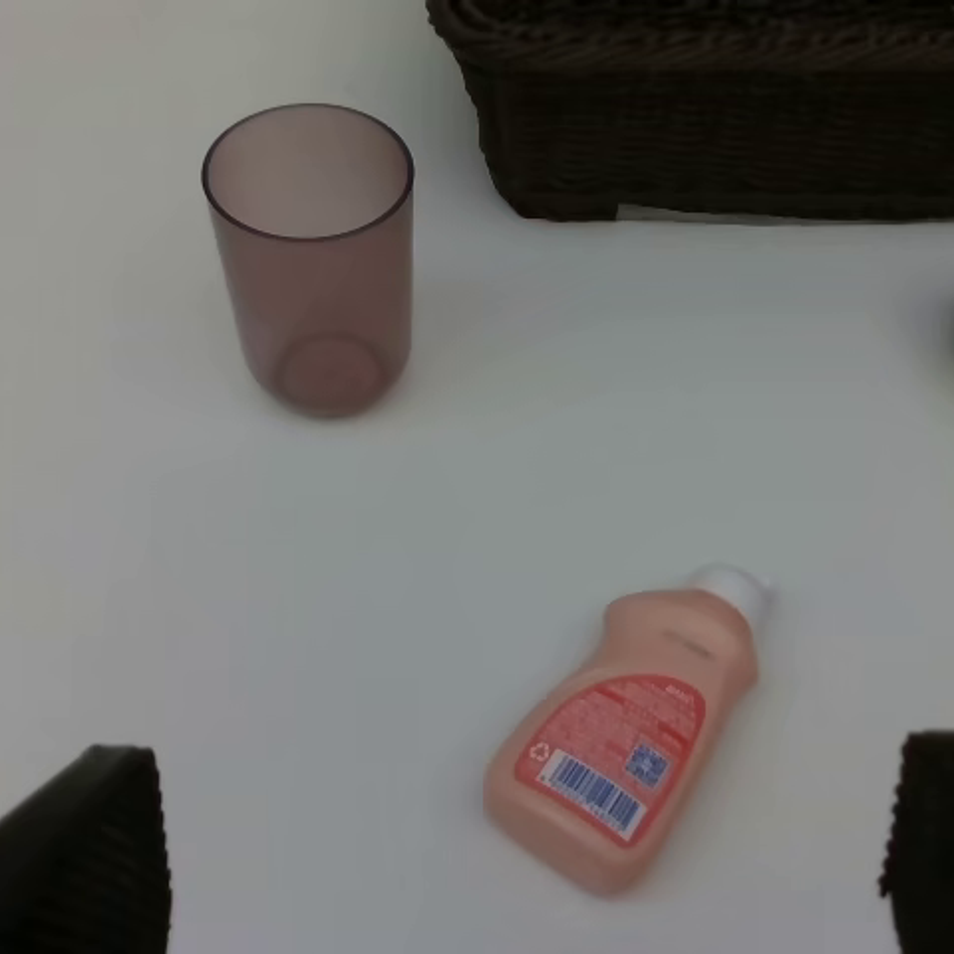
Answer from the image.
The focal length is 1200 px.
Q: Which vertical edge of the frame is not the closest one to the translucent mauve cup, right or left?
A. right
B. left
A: A.
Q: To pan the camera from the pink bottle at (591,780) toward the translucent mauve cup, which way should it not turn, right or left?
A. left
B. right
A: B.
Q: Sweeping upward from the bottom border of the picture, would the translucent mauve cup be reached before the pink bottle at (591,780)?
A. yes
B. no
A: B.
